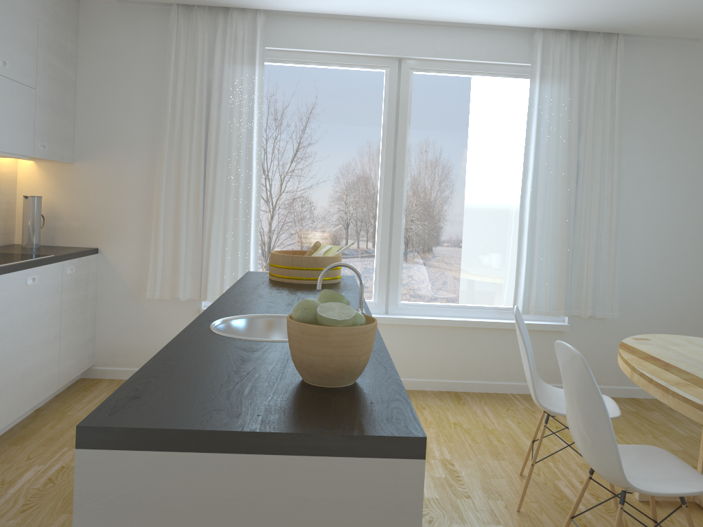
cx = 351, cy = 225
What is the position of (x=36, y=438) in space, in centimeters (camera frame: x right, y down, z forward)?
(-171, 116, 329)

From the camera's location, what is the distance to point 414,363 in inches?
178

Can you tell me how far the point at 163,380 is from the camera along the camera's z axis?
131cm

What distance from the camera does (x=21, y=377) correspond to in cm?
333

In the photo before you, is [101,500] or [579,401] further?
[579,401]

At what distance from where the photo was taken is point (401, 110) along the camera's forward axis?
4523 millimetres

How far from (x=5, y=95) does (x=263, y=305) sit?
7.16ft

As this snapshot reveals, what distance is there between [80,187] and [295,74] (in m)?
1.76

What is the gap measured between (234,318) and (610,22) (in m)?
3.52

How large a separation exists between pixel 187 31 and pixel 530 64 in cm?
252

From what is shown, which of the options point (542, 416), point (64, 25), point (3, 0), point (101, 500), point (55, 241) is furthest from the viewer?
point (55, 241)

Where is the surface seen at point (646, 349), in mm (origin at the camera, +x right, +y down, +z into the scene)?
(1424, 601, 2934)

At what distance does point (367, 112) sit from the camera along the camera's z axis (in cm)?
455

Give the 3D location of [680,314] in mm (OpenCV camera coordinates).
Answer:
(2496, 680, 4617)

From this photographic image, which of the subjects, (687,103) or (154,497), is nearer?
(154,497)

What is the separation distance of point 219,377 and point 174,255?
3134 mm

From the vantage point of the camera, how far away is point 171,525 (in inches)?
41.1

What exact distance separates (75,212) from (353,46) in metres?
2.34

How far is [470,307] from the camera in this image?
4616 mm

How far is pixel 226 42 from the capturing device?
432 cm

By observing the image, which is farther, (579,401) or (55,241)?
(55,241)

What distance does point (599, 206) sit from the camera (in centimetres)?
448

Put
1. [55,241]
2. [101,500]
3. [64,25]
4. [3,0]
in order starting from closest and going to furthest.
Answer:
[101,500] → [3,0] → [64,25] → [55,241]
